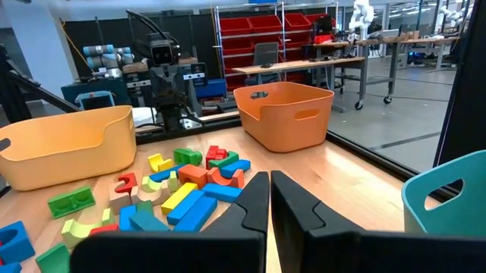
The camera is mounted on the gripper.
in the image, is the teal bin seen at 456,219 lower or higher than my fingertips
lower
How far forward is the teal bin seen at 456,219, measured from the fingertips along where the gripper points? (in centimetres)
approximately 10.8 centimetres
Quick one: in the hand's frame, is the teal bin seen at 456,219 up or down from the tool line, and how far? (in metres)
down 0.109 metres
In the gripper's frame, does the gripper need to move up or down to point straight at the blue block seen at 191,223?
down
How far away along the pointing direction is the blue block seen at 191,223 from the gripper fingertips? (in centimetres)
approximately 18.8 centimetres
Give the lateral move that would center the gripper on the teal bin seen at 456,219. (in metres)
right 0.204 metres
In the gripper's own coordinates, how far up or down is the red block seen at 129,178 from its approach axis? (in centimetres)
down 17.7 centimetres
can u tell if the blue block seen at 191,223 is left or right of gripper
left
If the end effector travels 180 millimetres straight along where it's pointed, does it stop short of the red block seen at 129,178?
yep
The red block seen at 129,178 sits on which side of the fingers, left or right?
left
